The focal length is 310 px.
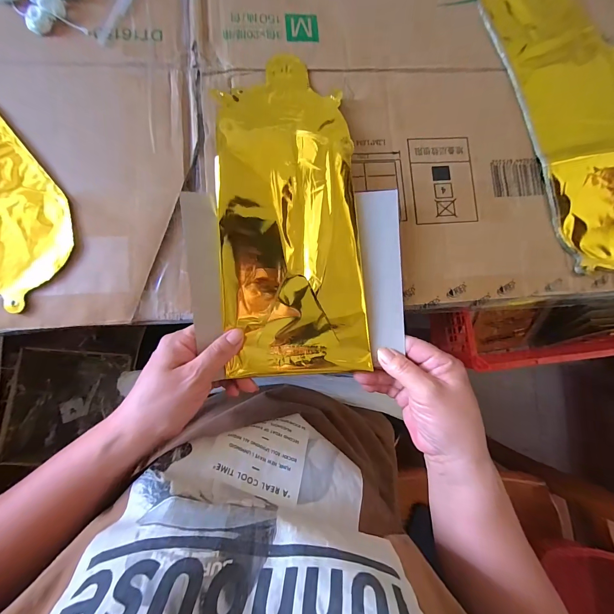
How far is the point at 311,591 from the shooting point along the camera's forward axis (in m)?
0.17

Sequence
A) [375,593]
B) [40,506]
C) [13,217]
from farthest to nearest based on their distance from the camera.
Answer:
1. [13,217]
2. [40,506]
3. [375,593]

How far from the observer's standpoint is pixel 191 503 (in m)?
0.20

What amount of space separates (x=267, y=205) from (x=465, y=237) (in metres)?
0.20

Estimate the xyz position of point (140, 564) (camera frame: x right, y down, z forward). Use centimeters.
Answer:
(-8.7, 13.5, 16.1)

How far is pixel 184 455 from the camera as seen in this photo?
258 mm

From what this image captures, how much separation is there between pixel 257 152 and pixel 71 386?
2.582 ft

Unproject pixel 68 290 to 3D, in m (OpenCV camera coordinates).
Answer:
(-0.209, -0.015, 0.268)

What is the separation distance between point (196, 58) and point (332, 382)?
0.41 m

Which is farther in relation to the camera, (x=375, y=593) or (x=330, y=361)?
(x=330, y=361)

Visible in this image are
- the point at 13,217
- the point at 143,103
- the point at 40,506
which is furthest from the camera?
the point at 143,103

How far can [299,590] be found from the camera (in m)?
0.17

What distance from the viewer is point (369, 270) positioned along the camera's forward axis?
0.28m

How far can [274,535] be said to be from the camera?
0.19 meters

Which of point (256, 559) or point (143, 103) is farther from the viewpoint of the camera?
point (143, 103)

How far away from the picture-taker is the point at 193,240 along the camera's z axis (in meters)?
0.25

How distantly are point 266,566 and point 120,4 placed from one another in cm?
50.3

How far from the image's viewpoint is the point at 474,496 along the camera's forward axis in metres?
0.24

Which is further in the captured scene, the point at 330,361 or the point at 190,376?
the point at 330,361

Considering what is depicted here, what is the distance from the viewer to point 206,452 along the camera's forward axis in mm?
269

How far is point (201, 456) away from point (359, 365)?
0.16m

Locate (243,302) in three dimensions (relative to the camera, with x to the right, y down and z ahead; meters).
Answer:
(-0.057, -0.004, 0.275)

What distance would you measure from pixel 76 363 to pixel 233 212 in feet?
2.44
